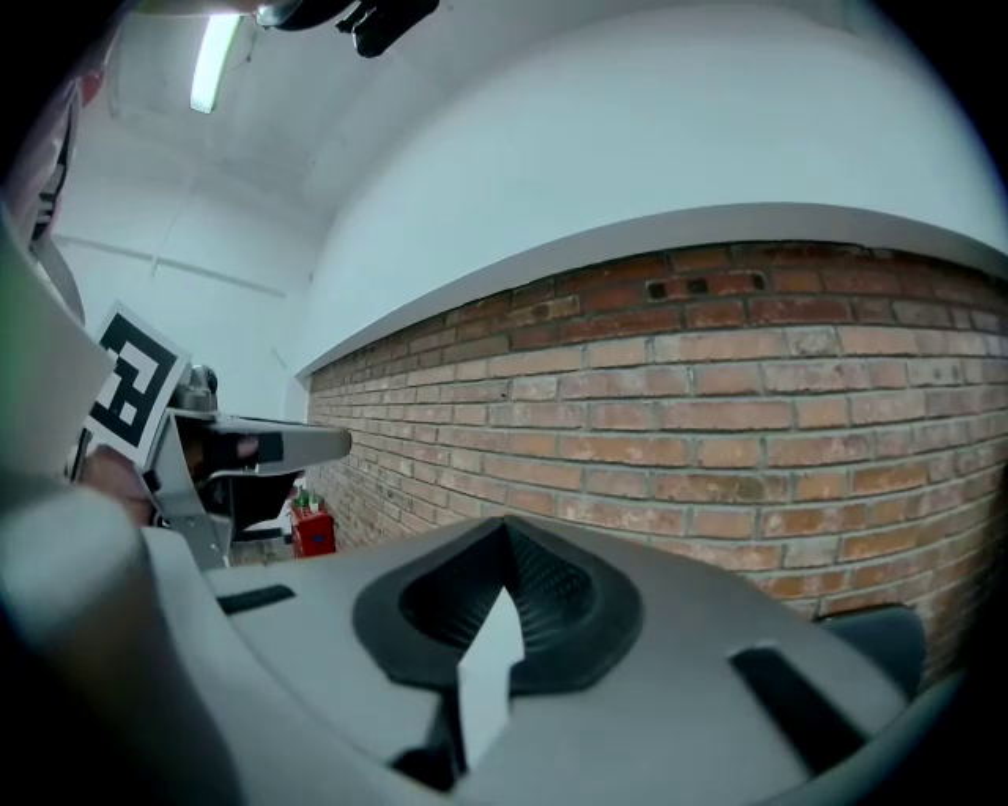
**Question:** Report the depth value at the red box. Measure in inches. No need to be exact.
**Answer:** 40 inches.

